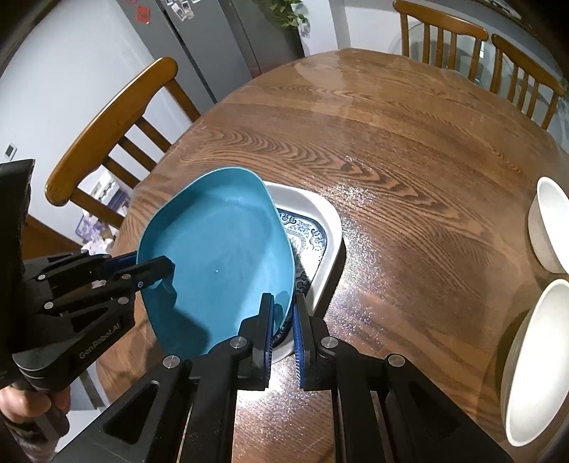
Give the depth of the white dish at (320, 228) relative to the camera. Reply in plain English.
Roughly 16.4 centimetres.
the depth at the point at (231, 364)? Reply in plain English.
6.7 centimetres.
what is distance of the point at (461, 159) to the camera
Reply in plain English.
Around 17.8 centimetres.
